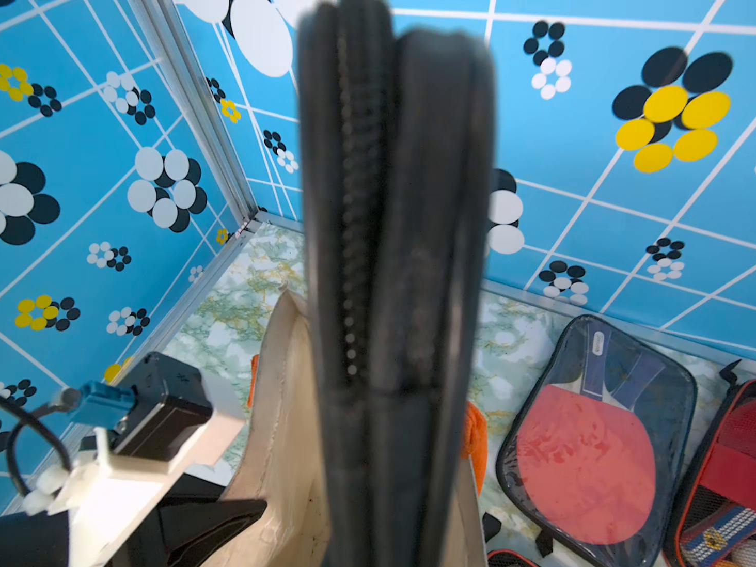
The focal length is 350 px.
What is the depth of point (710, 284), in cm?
44.4
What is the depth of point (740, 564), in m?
0.347
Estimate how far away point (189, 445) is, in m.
0.147
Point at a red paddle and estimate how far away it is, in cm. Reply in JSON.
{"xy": [584, 444], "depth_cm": 42.7}
